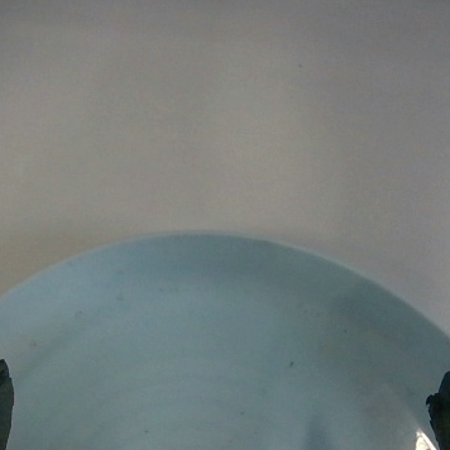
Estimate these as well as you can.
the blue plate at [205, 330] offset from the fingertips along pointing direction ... 5 centimetres
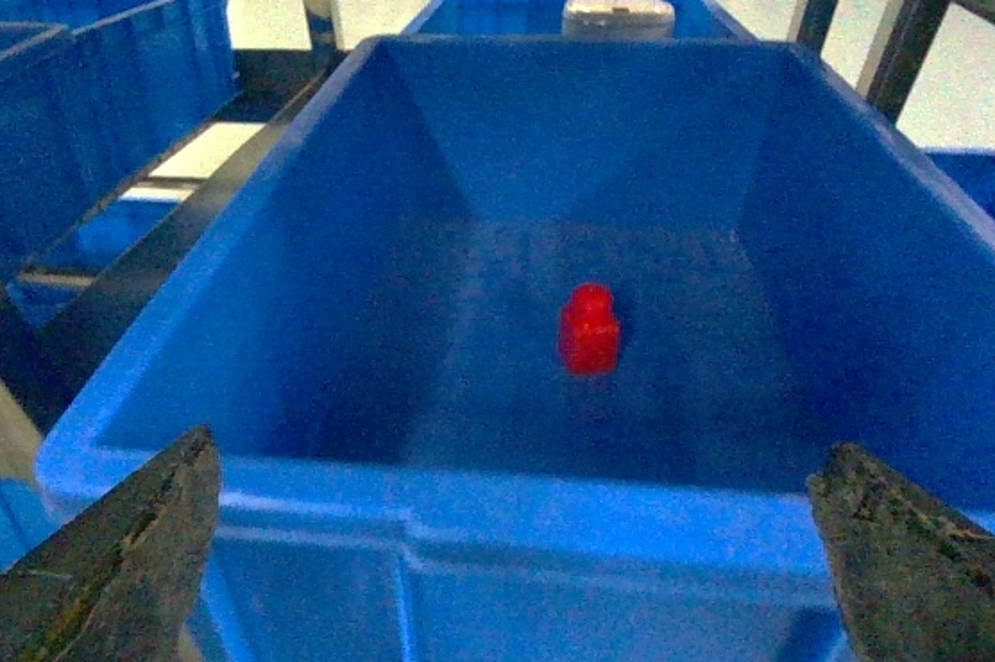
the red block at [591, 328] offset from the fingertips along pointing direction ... 32 centimetres
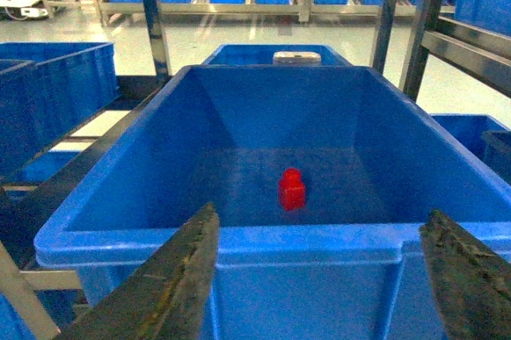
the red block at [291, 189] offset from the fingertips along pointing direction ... 33 centimetres
